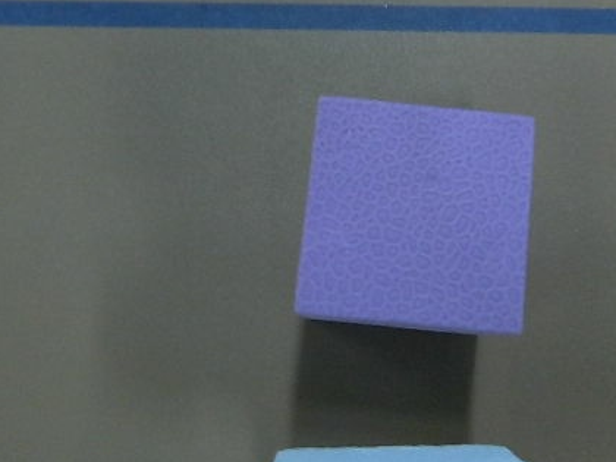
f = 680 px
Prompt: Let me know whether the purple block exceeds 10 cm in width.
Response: no

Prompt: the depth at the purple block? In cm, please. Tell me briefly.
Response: The purple block sits 18.3 cm from the camera.

